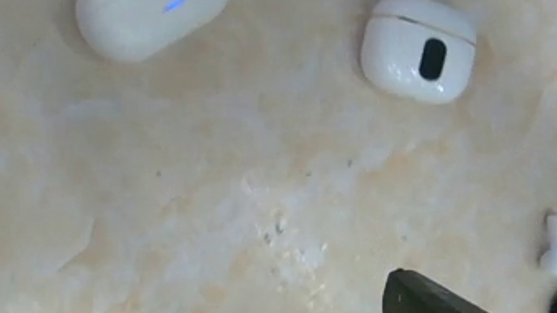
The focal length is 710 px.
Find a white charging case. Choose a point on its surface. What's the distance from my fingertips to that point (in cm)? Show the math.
Where the fingertips would meet: at (173, 288), depth ≈ 14.9 cm
White charging case: at (421, 35), depth ≈ 31.1 cm
Forward = object depth − fingertip depth = 31.1 − 14.9 = 16.2 cm
Right of the fingertips ≈ 10.8 cm
Down from the fingertips ≈ -9.0 cm
Total distance = √(forward² + right² + down²) = √(16.2² + 10.8² + (-9.0)²) = 21.4 cm
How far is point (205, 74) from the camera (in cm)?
30.7
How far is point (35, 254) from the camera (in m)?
0.289
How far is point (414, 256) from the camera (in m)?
0.344
